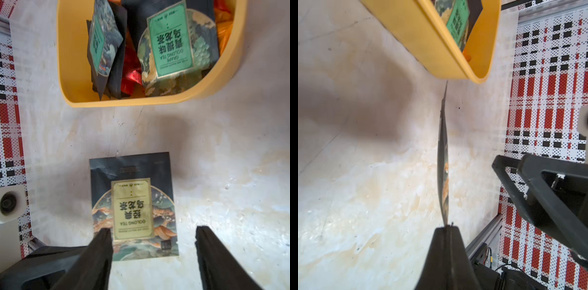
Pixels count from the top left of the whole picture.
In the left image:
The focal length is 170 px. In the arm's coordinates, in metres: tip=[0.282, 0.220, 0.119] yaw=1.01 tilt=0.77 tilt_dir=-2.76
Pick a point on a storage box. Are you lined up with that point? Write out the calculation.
Storage box: pixel (67, 64)
Going straight down, the gripper lands at: (215, 193)
Gap right in the image ≈ -0.200 m
Gap up in the image ≈ 0.159 m
Image right, in the arm's axes = (cos(yaw), sin(yaw)) = (cos(1.01), sin(1.01)) = (0.532, 0.847)
Image up, in the arm's axes = (-sin(yaw), cos(yaw)) = (-0.847, 0.532)
Move = gap right × image right + gap up × image up = -0.200 × (0.532, 0.847) + 0.159 × (-0.847, 0.532) = (-0.241, -0.085) m
Goal = tip + move = (0.282, 0.220) + (-0.241, -0.085) = (0.041, 0.135) m
Length of the move = √((-0.241)² + (-0.085)²) = 0.256 m
Lined up (within 0.02 m)? 0.256 ≥ 0.02, so no
